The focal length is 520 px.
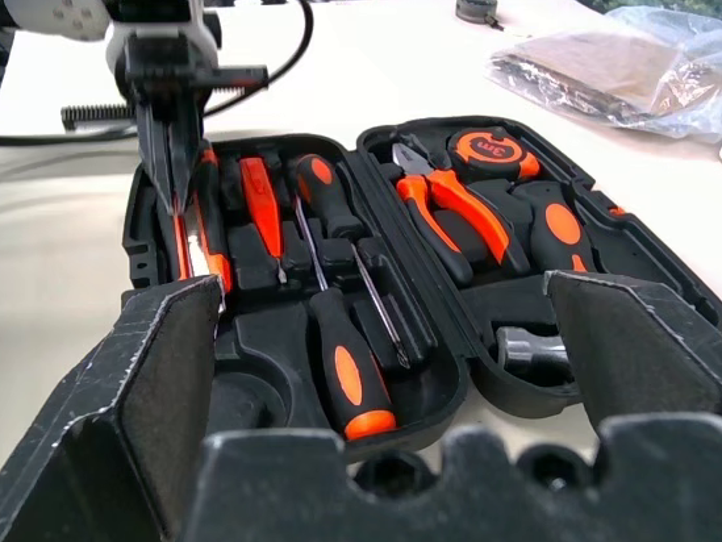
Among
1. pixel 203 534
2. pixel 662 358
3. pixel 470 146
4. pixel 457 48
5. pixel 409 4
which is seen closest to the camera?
pixel 203 534

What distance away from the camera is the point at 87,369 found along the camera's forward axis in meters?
0.061

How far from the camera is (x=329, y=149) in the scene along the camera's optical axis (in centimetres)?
36.9

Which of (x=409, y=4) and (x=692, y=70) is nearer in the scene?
(x=692, y=70)

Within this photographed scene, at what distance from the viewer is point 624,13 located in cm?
60.1

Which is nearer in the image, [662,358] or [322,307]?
[662,358]

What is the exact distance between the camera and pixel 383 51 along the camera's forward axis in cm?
59.9

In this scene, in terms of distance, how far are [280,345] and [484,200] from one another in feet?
0.554

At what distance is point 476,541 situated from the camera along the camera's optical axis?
0.133 feet

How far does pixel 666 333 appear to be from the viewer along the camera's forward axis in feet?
0.219

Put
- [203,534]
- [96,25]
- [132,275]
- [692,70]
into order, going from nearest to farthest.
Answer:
1. [203,534]
2. [132,275]
3. [96,25]
4. [692,70]

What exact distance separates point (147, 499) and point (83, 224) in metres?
0.309

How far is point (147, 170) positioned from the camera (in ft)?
0.928

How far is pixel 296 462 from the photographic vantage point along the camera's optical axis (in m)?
0.048

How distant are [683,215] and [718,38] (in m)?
0.250

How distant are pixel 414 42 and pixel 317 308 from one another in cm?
48.5

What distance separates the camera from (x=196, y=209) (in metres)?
0.289

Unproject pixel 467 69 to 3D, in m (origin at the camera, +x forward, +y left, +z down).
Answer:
(0.576, -0.118, -0.224)

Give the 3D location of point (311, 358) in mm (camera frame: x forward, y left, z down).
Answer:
(237, 23, 40)

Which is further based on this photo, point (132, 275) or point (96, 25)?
point (96, 25)

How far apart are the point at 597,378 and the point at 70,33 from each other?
14.09 inches

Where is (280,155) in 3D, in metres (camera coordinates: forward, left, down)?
(0.369, 0.057, -0.082)

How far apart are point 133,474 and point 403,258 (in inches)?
8.92
